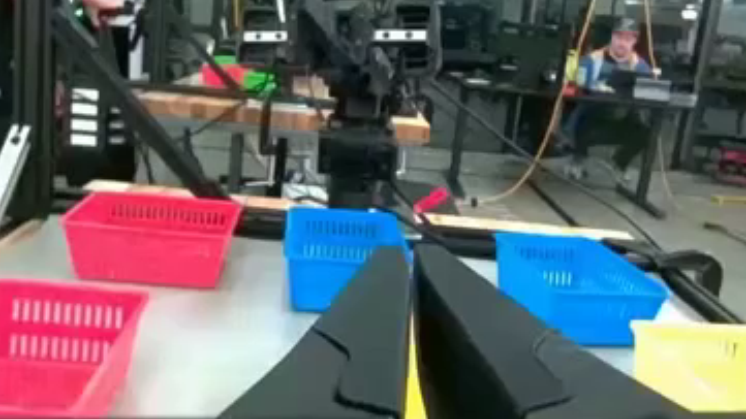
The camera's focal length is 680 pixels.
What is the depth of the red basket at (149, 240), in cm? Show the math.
Real size ≈ 14.0 cm
Opposite edges: (66, 232), (229, 245)
Apparent size = √((229 − 66)² + (245 − 232)²) = 164 px
Depth = focal length × real size ÷ apparent size = 680 × 14.0 ÷ 164 = 58.0 cm
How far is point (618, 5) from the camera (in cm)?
430.5
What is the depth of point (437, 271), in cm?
9.3
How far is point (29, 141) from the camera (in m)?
0.72
